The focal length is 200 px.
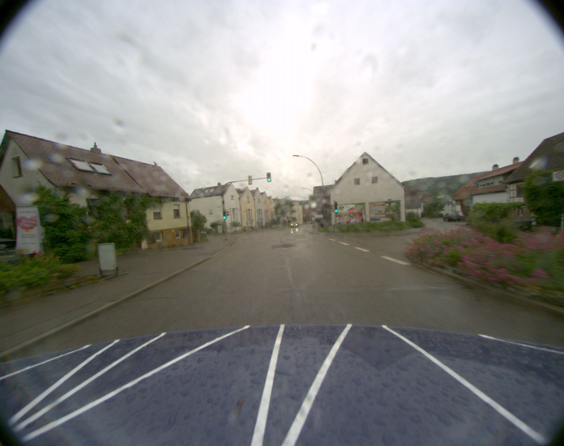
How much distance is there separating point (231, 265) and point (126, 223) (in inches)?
400

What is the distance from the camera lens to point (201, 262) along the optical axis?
8.83 m

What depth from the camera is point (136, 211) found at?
46.0ft

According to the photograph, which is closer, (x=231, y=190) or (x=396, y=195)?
(x=396, y=195)

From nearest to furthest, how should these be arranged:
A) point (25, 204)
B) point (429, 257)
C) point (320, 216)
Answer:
point (429, 257) < point (25, 204) < point (320, 216)

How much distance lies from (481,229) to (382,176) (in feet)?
66.4

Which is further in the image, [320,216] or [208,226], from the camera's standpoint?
[208,226]

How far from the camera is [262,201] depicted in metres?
52.7

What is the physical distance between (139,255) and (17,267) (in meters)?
8.04

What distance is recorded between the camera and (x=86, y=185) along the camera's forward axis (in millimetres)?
11763

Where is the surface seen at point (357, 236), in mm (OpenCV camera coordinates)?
(6477, 1008, 17300)

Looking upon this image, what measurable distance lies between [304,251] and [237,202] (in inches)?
1354

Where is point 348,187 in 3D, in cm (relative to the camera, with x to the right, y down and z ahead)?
(813, -475, 2472)

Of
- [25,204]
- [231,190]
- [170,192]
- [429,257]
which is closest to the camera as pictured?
[429,257]

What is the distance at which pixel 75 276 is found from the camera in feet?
17.9

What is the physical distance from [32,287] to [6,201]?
1281 cm

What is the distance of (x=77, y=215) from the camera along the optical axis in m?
11.1

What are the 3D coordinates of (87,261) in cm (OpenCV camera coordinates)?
(-1040, 194, 1053)

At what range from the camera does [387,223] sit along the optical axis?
2218cm

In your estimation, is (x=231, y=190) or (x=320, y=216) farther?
(x=231, y=190)

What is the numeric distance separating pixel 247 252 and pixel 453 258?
9575 mm

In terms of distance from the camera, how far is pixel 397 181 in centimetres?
2405

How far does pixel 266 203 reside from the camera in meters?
56.5
